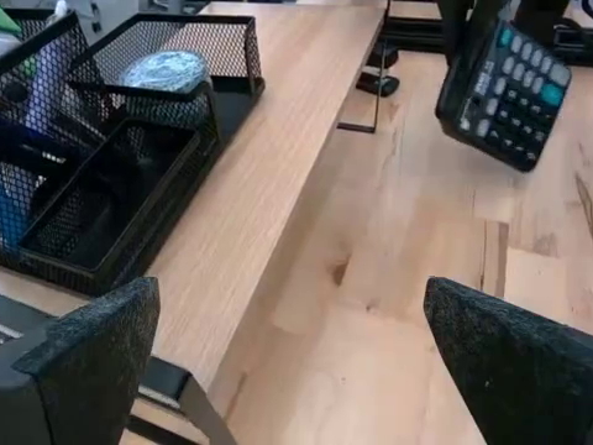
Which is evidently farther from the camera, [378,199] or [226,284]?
[378,199]

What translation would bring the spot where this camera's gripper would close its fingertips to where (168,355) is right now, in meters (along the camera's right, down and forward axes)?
(-0.058, 0.040, 0.066)

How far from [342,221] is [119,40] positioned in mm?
259

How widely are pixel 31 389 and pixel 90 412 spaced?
0.064 ft

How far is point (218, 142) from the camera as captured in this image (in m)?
0.256

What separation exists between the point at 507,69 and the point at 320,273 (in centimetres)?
24.4

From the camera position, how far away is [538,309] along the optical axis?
34.5cm

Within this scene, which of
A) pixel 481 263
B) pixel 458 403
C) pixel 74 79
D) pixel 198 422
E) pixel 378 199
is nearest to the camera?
pixel 198 422

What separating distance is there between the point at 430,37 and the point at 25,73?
602 millimetres

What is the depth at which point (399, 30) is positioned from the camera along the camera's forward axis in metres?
0.657

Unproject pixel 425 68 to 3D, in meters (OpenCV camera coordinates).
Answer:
(0.186, -0.224, 0.602)

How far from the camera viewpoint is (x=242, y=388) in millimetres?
308

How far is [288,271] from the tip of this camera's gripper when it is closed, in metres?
0.271

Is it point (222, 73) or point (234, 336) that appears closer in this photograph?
point (234, 336)

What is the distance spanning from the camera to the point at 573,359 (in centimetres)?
6.7

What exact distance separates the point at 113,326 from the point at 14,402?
27 millimetres

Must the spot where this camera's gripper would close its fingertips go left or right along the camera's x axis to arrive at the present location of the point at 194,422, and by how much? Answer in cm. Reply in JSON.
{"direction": "left", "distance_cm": 4.2}

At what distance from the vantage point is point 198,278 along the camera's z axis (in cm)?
20.3

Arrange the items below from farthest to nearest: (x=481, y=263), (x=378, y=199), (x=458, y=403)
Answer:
1. (x=378, y=199)
2. (x=481, y=263)
3. (x=458, y=403)

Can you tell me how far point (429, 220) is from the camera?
413 millimetres

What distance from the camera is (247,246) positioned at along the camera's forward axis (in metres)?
0.215

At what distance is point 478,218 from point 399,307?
0.134 meters

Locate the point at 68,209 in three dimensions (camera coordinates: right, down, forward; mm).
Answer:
(-125, -7, 209)

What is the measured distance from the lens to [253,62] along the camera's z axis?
0.297m

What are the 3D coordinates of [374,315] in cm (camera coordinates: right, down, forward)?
(6.5, 7.9, 34.6)

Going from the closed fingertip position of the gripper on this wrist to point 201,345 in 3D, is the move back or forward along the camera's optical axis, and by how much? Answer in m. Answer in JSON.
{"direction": "forward", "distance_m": 0.069}
